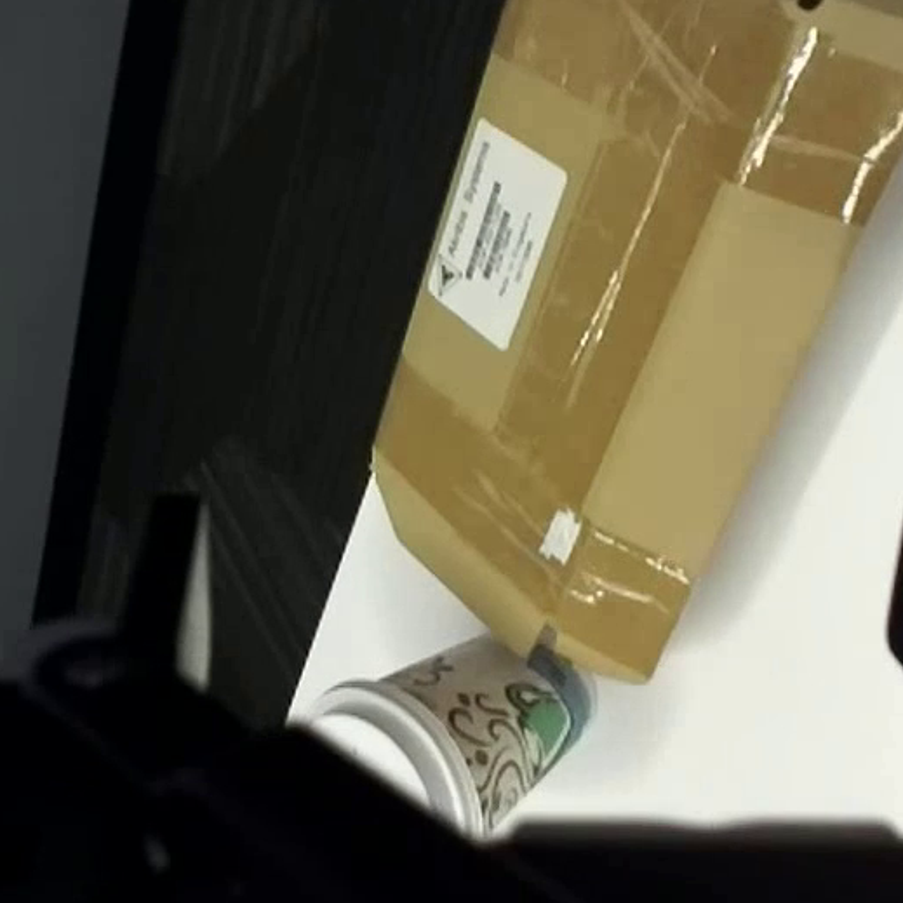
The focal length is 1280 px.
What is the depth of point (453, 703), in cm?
50.0
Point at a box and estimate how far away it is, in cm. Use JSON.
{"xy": [693, 108], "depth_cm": 39.6}
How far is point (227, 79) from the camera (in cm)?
167.7
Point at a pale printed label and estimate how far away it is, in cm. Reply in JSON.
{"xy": [508, 187], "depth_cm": 46.7}
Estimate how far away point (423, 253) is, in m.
1.501
